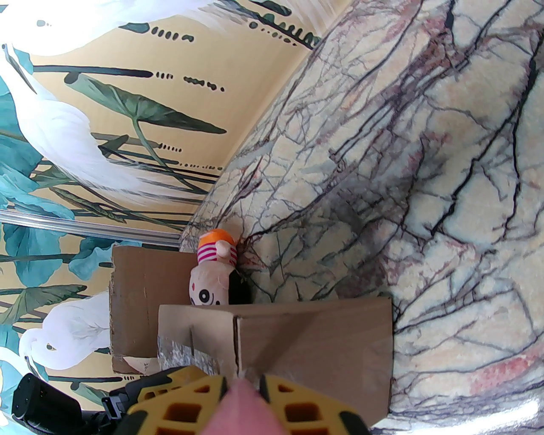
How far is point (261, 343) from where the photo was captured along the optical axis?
0.159 m

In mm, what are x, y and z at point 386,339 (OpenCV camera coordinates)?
(128, 108, 217)

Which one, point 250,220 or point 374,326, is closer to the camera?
point 374,326

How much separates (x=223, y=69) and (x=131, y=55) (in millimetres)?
168

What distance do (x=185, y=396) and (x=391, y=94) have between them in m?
0.324

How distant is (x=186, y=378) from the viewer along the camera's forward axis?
178 mm

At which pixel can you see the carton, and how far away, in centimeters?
(314,340), 17.7 centimeters

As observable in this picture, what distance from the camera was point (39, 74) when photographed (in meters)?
0.367

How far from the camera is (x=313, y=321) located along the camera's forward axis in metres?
0.179

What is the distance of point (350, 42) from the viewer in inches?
12.48

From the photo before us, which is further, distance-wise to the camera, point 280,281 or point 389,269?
point 280,281

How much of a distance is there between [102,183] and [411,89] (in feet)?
2.364

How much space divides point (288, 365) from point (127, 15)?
0.493 metres

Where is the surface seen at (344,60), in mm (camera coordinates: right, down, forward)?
(138, -222, 332)

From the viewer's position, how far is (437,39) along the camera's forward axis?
194mm

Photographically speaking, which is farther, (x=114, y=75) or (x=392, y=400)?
(x=114, y=75)

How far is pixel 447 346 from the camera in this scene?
0.570ft

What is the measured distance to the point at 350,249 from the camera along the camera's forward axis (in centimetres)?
30.1
